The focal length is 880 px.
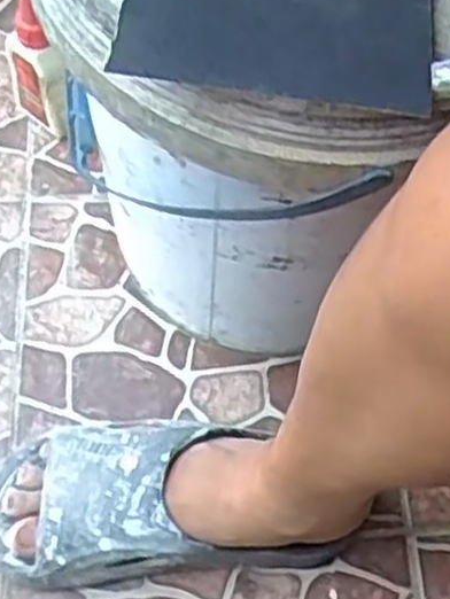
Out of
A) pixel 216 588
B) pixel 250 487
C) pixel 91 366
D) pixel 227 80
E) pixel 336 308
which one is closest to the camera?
pixel 336 308

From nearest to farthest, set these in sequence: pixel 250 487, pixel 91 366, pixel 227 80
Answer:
pixel 227 80, pixel 250 487, pixel 91 366

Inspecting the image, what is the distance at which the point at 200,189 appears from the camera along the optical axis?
1.645 feet

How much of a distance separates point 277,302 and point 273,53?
0.267 m

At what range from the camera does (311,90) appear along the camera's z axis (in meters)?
0.368

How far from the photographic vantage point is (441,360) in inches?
10.72

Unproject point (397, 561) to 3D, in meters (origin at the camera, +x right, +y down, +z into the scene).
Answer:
(0.131, 0.198, 0.668)

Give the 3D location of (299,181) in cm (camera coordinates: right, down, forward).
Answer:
(3.6, -5.6, 42.0)

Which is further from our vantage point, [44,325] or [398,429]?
[44,325]

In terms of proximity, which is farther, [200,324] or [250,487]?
[200,324]

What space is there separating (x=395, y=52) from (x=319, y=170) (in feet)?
0.213

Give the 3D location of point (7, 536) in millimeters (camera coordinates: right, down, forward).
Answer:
(-149, 163, 632)

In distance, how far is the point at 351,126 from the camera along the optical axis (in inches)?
15.38

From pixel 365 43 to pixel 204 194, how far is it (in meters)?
0.152

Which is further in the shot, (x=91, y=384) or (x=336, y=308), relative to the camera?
(x=91, y=384)

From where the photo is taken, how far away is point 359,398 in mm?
358

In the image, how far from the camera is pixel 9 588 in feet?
2.127

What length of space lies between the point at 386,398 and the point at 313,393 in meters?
0.070

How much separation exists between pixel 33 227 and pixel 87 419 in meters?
0.177

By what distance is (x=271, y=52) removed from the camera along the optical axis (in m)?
0.371

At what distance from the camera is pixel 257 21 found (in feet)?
1.251

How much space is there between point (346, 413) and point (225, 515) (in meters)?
0.222

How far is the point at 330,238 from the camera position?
1.674 ft
